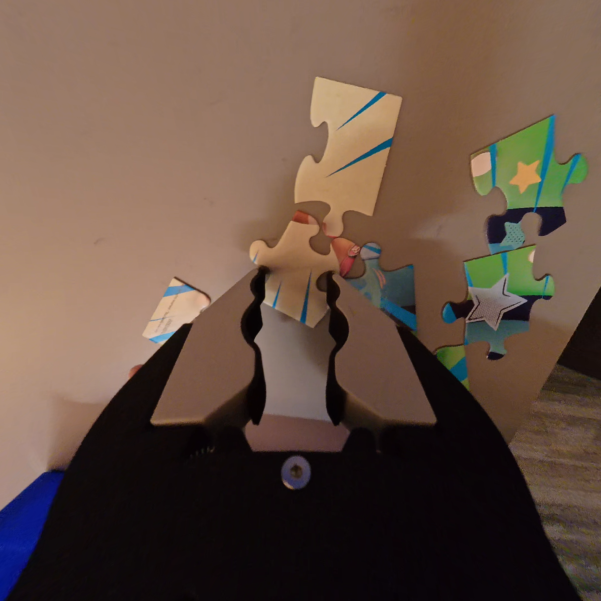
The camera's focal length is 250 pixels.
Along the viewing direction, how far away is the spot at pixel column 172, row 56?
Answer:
118 mm
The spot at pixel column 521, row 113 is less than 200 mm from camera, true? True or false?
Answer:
true
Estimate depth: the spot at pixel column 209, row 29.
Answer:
115 mm
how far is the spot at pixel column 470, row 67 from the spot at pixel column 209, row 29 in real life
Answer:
124 mm
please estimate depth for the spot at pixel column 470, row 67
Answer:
122 mm
